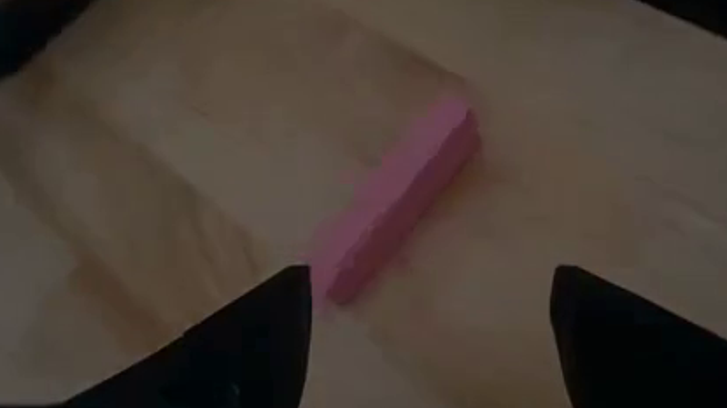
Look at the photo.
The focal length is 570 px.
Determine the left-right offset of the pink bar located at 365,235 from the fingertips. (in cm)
1.7 cm left
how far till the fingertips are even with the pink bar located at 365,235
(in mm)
roughly 64 mm
